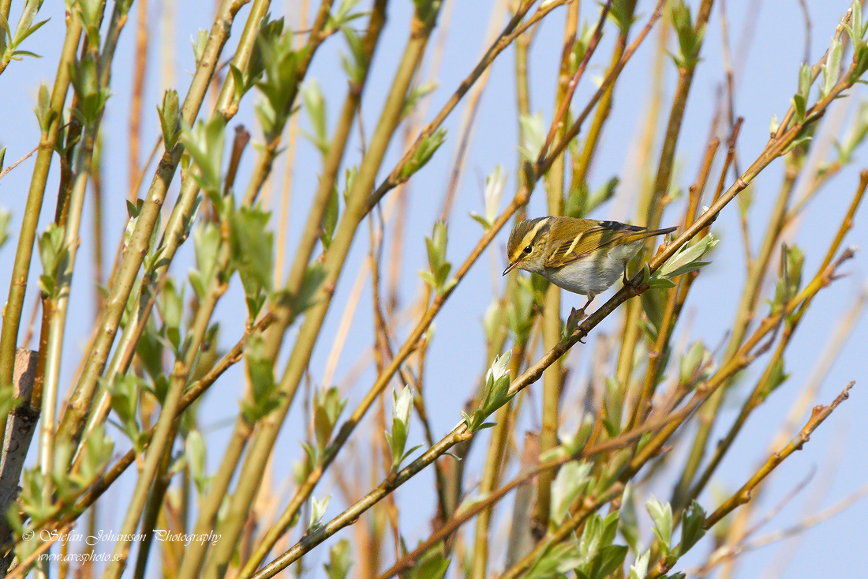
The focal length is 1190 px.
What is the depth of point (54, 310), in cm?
43.4
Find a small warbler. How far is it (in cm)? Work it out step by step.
Position in the image: (576, 251)
Edge pixels: (506, 251), (674, 231)
Span in pixels = √((674 − 506)² + (251 − 231)²) = 169 px
Physical span ≈ 9.5 cm
Distance = focal length × physical span / span in pixels = 1190 × 9.5 / 169 = 66.9 cm
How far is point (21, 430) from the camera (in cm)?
44.7
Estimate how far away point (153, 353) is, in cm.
40.4
